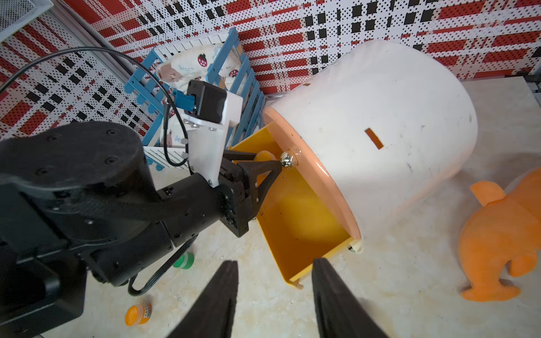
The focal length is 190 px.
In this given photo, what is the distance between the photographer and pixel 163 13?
1.737ft

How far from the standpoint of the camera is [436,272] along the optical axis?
0.307 meters

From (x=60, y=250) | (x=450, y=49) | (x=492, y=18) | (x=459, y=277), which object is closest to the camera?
(x=60, y=250)

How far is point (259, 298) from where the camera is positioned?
36.4 cm

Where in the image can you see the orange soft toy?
[497,234]

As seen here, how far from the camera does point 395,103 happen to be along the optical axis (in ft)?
0.644

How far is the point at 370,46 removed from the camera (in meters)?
0.244

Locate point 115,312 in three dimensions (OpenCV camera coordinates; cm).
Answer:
(-36.3, 31.6, 43.8)

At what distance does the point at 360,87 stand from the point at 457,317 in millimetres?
342

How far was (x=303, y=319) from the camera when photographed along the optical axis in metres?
0.329

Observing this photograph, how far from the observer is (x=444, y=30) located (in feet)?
1.365

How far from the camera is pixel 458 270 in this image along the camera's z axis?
0.300 meters

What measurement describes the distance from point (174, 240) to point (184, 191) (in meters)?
0.042

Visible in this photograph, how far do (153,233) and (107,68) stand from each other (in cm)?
80.8

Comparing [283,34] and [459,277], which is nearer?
[459,277]

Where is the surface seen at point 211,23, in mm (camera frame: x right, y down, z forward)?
(-170, -371, 527)

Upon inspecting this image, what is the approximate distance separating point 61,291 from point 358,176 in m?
0.244

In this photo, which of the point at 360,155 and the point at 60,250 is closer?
the point at 60,250
